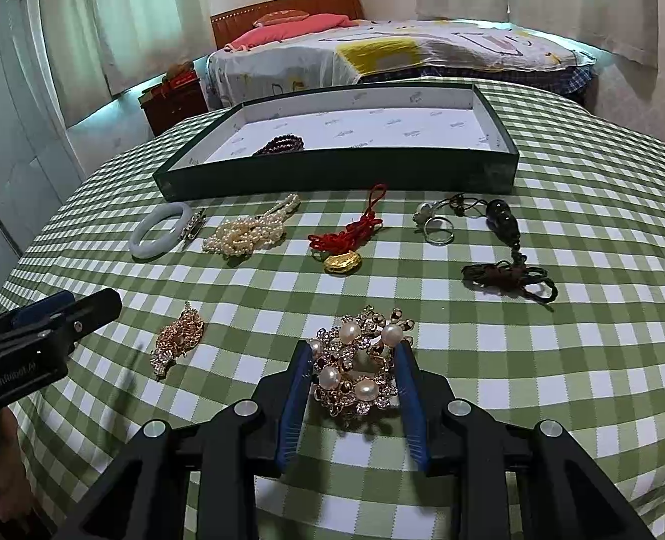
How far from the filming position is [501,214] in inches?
6.67

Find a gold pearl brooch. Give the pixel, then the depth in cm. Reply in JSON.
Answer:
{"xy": [359, 366], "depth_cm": 12.2}

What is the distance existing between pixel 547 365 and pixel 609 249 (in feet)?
0.37

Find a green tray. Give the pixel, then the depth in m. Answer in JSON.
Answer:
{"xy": [333, 171], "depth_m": 0.225}

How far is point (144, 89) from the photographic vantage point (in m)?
1.79

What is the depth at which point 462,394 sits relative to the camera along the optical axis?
4.56 inches

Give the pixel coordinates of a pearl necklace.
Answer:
[249,233]

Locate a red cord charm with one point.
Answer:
[347,244]

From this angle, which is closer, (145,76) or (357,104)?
(357,104)

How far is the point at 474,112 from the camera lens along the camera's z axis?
12.49 inches

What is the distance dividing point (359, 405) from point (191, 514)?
94 millimetres

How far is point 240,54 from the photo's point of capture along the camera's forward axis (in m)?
1.23

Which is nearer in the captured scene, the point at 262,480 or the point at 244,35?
the point at 262,480

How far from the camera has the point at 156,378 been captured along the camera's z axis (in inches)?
5.82

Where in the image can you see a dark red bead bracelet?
(279, 143)

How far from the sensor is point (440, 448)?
0.06m

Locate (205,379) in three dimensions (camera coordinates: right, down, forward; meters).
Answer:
(-0.066, 0.056, 0.143)

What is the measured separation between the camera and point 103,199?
0.37m

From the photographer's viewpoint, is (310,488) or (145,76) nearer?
(310,488)

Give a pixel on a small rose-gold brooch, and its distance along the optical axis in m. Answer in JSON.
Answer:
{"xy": [178, 339], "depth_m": 0.158}

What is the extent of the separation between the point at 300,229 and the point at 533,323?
157 millimetres

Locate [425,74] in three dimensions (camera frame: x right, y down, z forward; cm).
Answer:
(22.1, -48.5, 62.8)

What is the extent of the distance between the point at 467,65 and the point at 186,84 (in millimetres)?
1896
